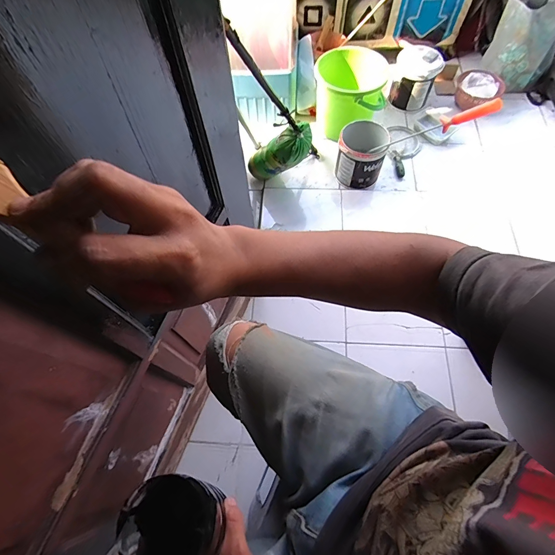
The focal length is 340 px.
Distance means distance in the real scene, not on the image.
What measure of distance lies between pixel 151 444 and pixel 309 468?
0.423 metres

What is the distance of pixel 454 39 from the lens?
63.20 inches

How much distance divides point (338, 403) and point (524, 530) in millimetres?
239

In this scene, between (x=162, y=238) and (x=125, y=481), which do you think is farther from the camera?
(x=125, y=481)

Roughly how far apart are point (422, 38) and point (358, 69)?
51.8 cm

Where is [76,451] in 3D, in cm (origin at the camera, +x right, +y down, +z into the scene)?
(-26.7, 23.1, 44.7)

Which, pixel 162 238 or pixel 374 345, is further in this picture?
pixel 374 345

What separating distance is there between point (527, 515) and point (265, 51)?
1.534 metres

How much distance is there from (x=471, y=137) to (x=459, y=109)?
156 millimetres

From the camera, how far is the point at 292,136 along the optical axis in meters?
1.026

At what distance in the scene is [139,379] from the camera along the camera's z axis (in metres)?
0.548

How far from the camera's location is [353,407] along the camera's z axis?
42.2cm

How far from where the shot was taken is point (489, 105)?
2.805 feet

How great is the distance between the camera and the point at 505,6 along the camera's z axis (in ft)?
4.703

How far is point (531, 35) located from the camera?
1418mm

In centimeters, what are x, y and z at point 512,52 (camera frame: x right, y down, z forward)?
(100.8, -96.5, 144.8)

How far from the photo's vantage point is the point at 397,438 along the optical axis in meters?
0.399

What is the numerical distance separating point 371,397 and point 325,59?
4.593 feet

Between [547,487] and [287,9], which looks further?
[287,9]

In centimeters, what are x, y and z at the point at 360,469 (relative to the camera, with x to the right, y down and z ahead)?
(9.6, 22.1, 38.8)

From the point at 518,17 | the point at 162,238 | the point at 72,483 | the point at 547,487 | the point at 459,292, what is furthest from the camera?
the point at 518,17

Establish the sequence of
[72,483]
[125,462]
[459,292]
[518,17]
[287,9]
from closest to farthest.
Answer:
[459,292] → [72,483] → [125,462] → [287,9] → [518,17]

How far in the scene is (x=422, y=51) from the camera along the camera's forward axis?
143.1cm
